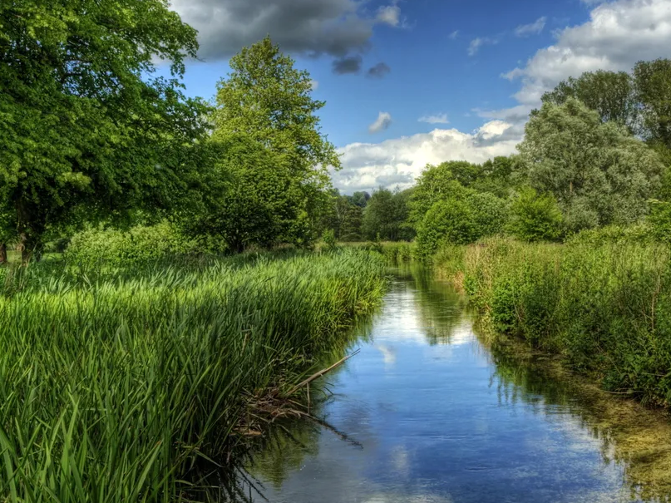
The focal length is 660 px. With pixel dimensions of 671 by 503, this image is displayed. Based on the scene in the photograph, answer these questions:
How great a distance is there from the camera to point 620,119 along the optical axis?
2256 inches

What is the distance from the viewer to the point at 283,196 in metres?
27.0

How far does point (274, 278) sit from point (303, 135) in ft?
86.4

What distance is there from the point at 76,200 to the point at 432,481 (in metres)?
14.1

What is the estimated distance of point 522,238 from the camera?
2913cm

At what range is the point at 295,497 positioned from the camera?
20.2 feet

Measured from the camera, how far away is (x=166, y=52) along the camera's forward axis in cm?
1962

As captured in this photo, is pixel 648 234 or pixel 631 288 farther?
pixel 648 234

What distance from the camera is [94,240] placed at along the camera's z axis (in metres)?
31.0

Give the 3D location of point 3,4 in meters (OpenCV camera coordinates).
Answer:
(-6.20, -4.67, 13.21)

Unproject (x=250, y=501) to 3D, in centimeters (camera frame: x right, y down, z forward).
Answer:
(-74, 224, 611)

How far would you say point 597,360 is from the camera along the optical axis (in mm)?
10065

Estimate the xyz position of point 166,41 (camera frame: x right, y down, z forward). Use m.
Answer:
(-4.75, -5.99, 19.42)

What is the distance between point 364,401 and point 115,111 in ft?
36.6

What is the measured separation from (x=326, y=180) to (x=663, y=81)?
32708mm

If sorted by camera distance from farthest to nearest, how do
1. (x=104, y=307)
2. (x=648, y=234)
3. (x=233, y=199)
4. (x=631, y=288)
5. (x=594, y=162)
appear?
(x=594, y=162)
(x=233, y=199)
(x=648, y=234)
(x=631, y=288)
(x=104, y=307)

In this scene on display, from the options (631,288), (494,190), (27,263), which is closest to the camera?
(631,288)

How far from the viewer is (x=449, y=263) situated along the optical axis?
32.7m

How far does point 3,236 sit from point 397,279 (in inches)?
745

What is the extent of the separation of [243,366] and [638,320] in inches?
223

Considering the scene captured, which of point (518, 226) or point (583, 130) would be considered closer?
point (518, 226)

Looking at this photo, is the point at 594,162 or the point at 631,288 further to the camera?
the point at 594,162

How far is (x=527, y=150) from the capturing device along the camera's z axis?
4246cm
